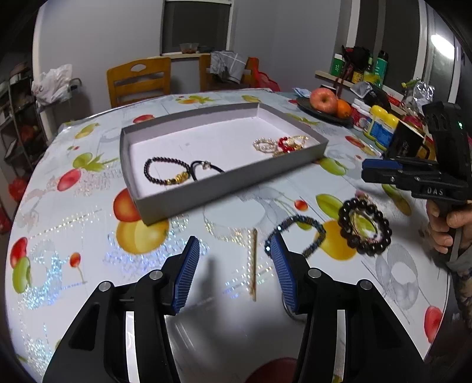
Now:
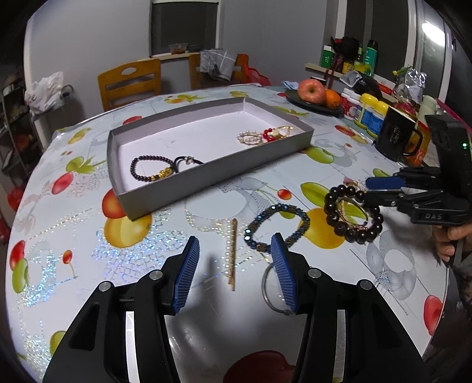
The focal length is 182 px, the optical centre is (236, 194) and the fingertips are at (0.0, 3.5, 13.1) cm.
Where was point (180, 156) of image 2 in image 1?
[196, 160]
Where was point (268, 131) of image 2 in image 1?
[283, 139]
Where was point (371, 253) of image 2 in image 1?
[380, 265]
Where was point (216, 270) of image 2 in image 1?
[238, 280]
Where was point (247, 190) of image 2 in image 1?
[266, 199]
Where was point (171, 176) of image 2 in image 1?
[190, 182]
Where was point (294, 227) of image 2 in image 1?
[311, 238]
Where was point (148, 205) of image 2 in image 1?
[165, 210]
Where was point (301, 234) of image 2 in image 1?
[318, 245]
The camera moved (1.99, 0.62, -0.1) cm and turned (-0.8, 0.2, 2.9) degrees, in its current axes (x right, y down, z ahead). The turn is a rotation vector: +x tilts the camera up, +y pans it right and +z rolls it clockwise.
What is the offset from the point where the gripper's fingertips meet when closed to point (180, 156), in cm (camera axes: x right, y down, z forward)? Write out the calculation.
Same point in image 1: (196, 160)
Lens distortion: too large to triangulate
Depth ≈ 23.5 cm
Right of the camera ≈ -7.6 cm
Down from the camera ≈ -5.2 cm
From the fingertips = (right, down, depth) - fingertips = (-7.6, -5.2, 23.5) - (0.0, 3.5, 13.1) = (-7.6, -8.7, 10.4) cm
Between the fingers? no
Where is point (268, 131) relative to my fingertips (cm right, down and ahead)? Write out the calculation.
Same point in image 1: (283, 139)
Lens distortion: small
Corrected for the turn = (283, 139) rotated by (0.8, -0.2, -2.9) degrees = (280, 134)
Disparity in x = 280 - 268 = 12 px
Pixels from centre = 280 - 236 = 44 px
Depth = (focal length * move right - pixels from centre * move ahead) / disparity = (182 * 1.99 - 44 * (-0.1)) / 12 = (362.18 - (-4.4)) / 12 = 366.58 / 12 = 30.5 cm
Right of the camera ≈ 5.7 cm
Down from the camera ≈ -11.2 cm
From the fingertips = (right, down, depth) - fingertips = (5.7, -11.2, 30.5) - (0.0, 3.5, 13.1) = (5.7, -14.7, 17.4) cm
Between the fingers? no
